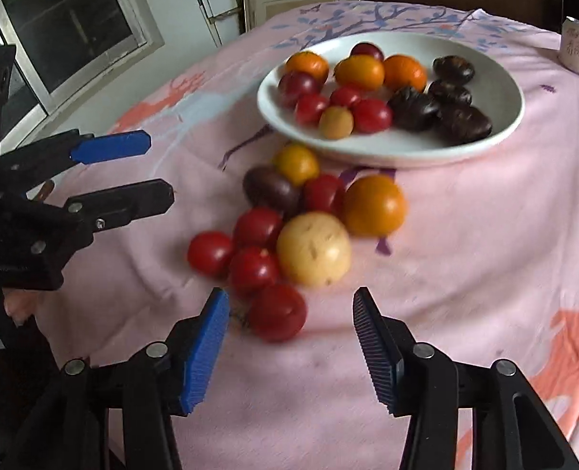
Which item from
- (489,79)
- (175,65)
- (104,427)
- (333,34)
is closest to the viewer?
(104,427)

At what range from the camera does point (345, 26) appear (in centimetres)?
43.8

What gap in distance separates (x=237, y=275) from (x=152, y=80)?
1.340 m

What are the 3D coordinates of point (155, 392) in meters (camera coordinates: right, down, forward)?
(-0.033, 0.040, 0.061)

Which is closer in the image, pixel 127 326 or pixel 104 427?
pixel 104 427

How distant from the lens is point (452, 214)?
0.570ft

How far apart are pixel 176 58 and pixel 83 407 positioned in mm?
1511

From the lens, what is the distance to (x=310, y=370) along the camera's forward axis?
138 millimetres

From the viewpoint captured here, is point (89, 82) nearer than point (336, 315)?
No

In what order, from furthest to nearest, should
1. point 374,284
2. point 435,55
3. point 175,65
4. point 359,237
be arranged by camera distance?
1. point 175,65
2. point 435,55
3. point 359,237
4. point 374,284

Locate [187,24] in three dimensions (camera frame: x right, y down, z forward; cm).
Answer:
(-51.1, -103.1, 110.7)

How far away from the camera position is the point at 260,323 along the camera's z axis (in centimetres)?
13.9

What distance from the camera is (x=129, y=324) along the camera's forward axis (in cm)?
16.9

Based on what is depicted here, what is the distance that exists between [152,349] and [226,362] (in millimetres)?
79

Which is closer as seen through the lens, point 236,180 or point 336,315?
point 336,315

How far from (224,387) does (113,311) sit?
103 mm

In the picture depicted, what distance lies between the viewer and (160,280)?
0.193 metres

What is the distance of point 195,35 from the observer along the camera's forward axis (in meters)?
1.177

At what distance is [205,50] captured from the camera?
126.4cm

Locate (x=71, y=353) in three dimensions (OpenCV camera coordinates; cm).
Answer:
(-15.9, 8.9, 15.8)

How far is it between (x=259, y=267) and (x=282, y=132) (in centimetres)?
10.8

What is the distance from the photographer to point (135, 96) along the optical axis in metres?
1.069

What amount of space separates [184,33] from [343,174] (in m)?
1.427
